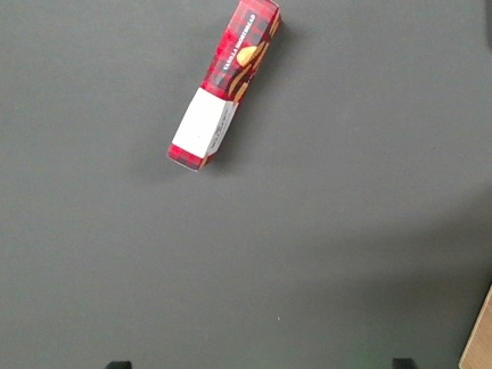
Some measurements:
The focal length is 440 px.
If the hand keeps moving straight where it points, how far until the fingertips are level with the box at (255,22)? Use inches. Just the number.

14.4

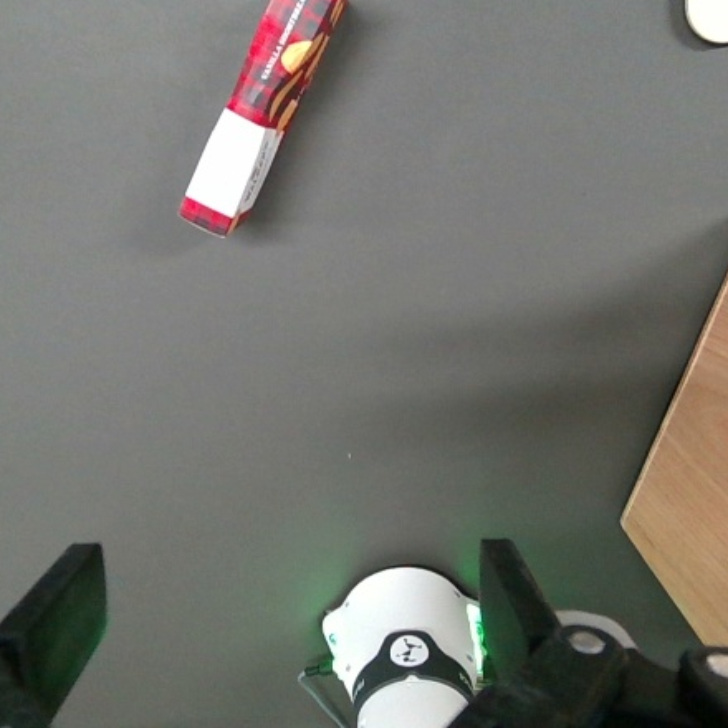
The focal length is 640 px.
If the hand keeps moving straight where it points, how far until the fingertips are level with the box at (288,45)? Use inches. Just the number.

13.4

